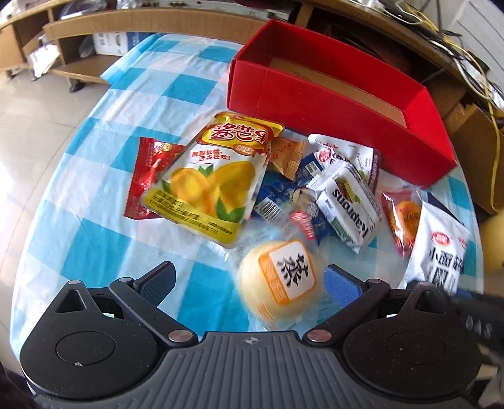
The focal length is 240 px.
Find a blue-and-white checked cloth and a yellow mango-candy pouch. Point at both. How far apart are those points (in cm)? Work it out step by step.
Blue-and-white checked cloth: pixel (104, 176), depth ≈ 18.9 cm
Yellow mango-candy pouch: pixel (214, 179), depth ≈ 16.6 cm
Offset in the image plane ≈ 11.3 cm
Depth offset = 18.9 - 16.6 = 2.3 cm
Total distance = √(offset in the image plane² + depth offset²) = √(11.3² + 2.3²) = 11.5 cm
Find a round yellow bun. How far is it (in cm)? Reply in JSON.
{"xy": [281, 279], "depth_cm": 13.7}
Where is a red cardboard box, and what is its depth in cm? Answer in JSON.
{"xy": [333, 104], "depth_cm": 20.6}
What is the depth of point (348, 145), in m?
0.233
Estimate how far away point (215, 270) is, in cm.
17.5
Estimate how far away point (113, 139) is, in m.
0.207
